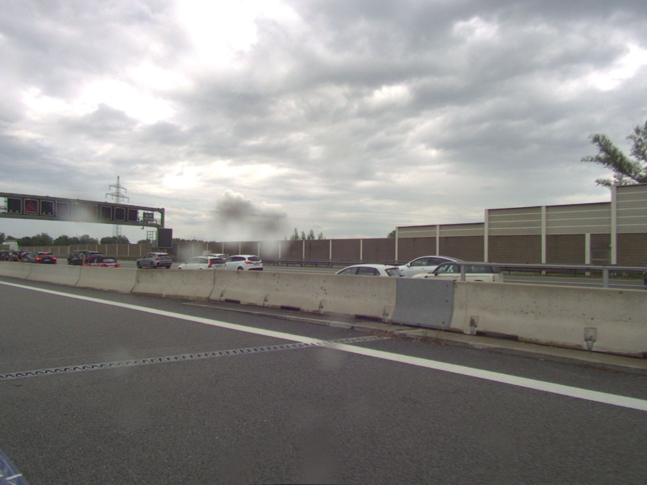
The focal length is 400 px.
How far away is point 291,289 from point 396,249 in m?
29.7

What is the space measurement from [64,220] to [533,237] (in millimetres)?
54039

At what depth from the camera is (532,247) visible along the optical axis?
30226 mm

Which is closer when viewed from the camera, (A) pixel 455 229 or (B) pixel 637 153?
(A) pixel 455 229

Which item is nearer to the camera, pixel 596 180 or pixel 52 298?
pixel 52 298

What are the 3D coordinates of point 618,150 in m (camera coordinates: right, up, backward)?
(28.77, 8.72, -41.14)

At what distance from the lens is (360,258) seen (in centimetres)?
4033

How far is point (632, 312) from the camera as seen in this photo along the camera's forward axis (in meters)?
5.39

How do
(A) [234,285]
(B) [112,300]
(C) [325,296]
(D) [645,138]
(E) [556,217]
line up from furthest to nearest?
(D) [645,138] → (E) [556,217] → (B) [112,300] → (A) [234,285] → (C) [325,296]

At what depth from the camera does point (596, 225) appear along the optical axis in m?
28.0

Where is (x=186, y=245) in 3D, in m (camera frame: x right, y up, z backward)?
(-21.59, -0.54, -62.30)

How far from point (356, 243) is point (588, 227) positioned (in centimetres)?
1922

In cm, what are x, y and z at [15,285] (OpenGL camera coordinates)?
(-1264, -171, -1589)

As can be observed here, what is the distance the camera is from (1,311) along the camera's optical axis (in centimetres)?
880

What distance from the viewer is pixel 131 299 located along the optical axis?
440 inches

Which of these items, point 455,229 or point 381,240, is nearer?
point 455,229

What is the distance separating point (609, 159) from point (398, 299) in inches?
1683

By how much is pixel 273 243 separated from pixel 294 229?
77.0 ft

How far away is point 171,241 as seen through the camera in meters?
63.2

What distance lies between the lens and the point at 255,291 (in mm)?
9654

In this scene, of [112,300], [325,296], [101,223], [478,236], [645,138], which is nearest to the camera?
[325,296]

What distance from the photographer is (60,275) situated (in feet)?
54.9

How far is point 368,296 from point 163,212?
202ft
